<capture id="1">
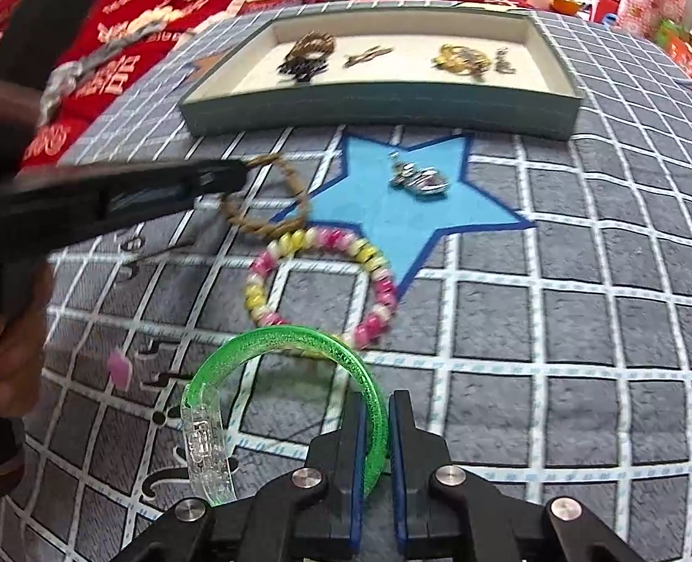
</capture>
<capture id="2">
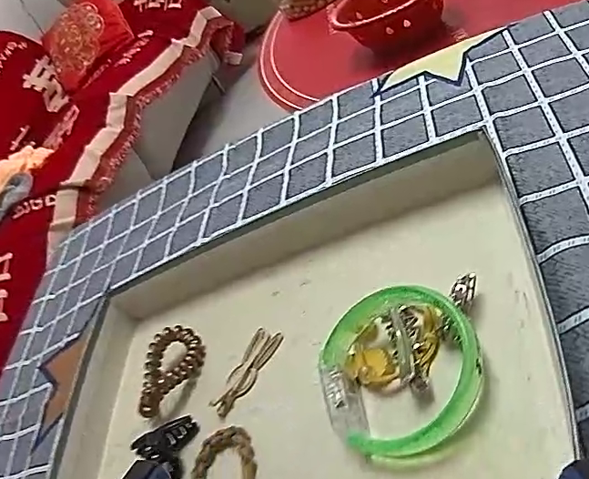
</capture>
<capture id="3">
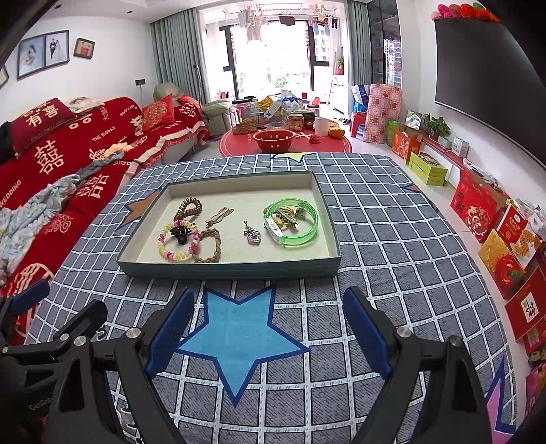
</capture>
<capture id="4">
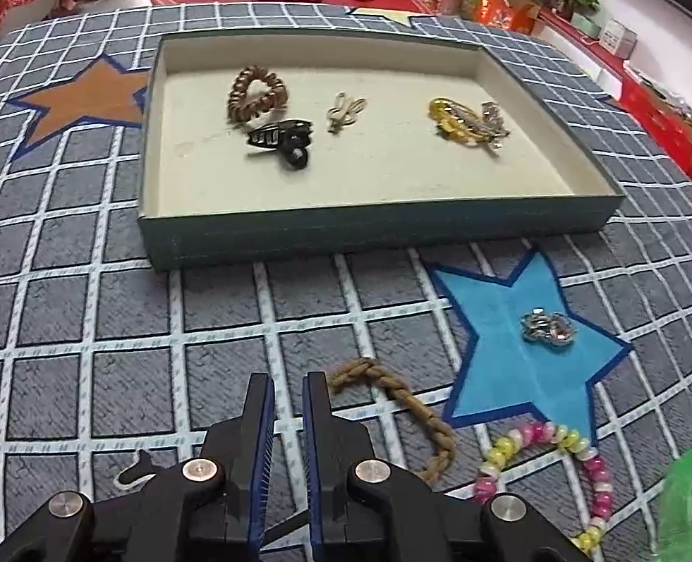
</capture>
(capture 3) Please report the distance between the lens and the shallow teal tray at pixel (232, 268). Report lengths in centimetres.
22.5 centimetres

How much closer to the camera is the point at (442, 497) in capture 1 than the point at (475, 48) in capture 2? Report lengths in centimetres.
35.8 centimetres

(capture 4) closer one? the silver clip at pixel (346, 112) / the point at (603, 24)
the silver clip at pixel (346, 112)

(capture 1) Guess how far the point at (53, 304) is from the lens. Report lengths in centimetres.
20.4 centimetres

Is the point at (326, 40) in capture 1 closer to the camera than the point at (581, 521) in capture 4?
no

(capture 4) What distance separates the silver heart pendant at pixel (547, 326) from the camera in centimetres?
20.5 centimetres

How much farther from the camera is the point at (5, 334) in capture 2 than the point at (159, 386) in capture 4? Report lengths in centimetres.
85.9 centimetres

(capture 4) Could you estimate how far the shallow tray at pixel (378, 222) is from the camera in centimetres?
19.9 centimetres

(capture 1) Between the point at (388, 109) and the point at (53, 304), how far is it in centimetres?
26.3 centimetres

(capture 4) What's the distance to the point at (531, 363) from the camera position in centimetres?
19.6 centimetres

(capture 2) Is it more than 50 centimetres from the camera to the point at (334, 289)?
no

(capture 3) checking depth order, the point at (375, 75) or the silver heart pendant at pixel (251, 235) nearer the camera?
the silver heart pendant at pixel (251, 235)

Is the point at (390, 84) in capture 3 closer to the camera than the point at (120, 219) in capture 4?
no

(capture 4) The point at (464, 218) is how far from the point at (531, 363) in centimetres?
8.0 centimetres

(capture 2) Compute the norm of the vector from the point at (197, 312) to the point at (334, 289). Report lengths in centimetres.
11.0 centimetres

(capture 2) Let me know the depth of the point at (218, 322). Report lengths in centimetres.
35.4 centimetres

